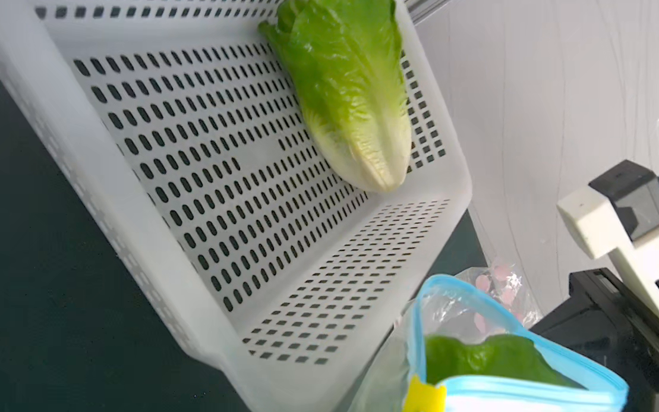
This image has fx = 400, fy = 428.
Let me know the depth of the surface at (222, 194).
~314mm

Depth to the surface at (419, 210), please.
~406mm

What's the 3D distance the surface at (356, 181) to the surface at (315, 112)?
~73mm

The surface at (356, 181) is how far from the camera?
~407mm

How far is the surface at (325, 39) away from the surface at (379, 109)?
~68mm

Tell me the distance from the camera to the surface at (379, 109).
~360mm

